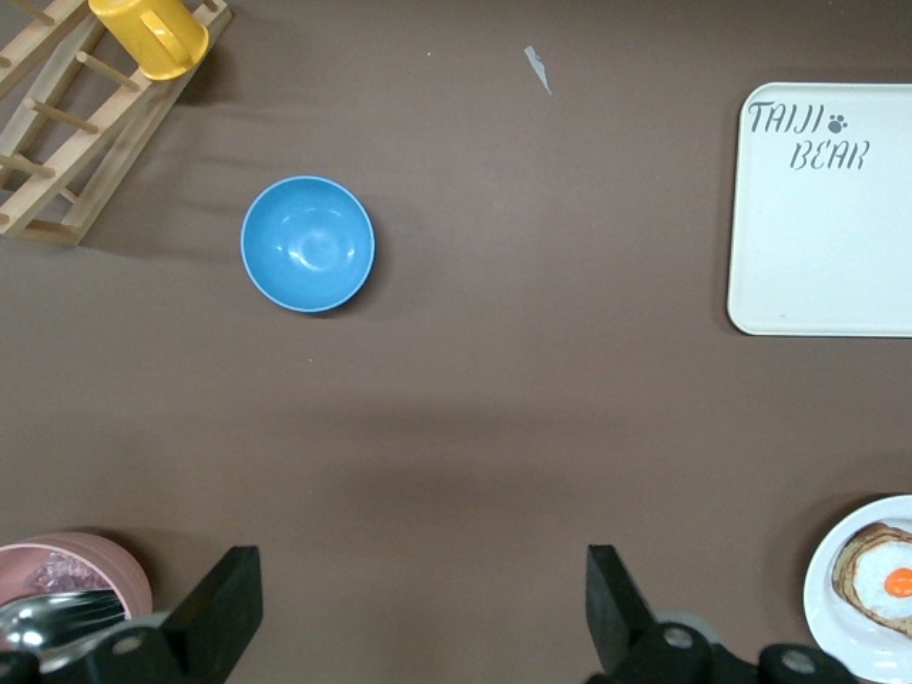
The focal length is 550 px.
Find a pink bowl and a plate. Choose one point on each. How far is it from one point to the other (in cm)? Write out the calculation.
Pink bowl: at (23, 556), depth ≈ 59.9 cm
Plate: at (821, 235), depth ≈ 59.8 cm
Gap across the image ≈ 94.0 cm
Depth gap = 59.9 - 59.8 = 0.1 cm
Straight-line distance = √(gap across the image² + depth gap²) = √(94.0² + 0.1²) = 94.0 cm
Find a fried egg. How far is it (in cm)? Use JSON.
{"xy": [881, 583], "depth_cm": 60.8}
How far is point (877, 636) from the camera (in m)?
0.64
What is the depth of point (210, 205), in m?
0.60
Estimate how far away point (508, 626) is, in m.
0.65
